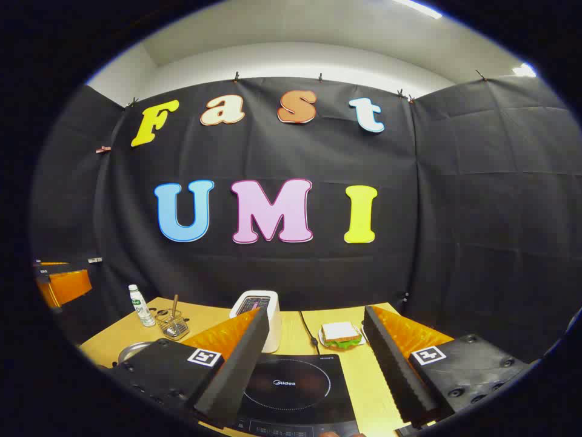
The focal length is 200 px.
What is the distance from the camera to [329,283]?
0.898m

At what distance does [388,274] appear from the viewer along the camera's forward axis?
92.6 centimetres

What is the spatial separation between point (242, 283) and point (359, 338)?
59.5 centimetres

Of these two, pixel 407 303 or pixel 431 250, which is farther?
pixel 407 303

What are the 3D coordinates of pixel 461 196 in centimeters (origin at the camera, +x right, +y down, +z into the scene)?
(79.6, -12.6, 66.2)

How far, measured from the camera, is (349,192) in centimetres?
89.5

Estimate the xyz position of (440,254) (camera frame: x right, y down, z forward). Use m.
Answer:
(0.752, 0.207, 0.767)

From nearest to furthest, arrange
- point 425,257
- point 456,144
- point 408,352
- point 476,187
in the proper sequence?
point 408,352 → point 476,187 → point 456,144 → point 425,257

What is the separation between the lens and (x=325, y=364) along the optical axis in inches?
14.07

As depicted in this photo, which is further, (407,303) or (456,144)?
(407,303)

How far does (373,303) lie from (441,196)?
757 millimetres

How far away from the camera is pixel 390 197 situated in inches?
36.02

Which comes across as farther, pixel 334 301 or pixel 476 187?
pixel 334 301

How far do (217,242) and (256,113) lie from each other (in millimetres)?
731

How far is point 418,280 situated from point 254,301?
0.891 metres

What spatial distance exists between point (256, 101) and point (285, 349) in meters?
1.222

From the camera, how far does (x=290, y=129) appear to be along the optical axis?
864 mm

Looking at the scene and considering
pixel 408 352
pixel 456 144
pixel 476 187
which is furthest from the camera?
pixel 456 144

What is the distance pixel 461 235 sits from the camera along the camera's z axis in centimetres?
65.5

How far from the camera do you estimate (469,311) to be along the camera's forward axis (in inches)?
20.46

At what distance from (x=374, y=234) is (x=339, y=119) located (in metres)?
0.703

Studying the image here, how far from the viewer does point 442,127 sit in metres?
0.714

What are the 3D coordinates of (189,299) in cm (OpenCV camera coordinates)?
(-54.6, 46.5, 84.3)
